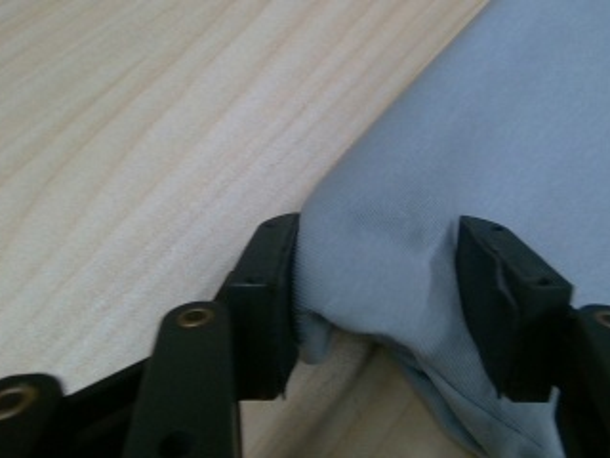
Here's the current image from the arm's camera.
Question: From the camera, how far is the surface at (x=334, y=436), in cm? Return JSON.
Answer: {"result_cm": 9.9}

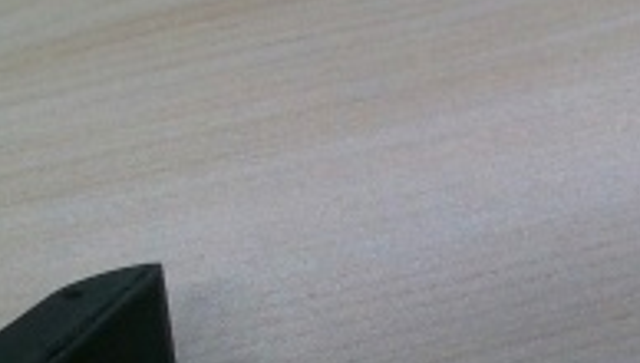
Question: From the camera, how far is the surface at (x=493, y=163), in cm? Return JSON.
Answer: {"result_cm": 11.4}

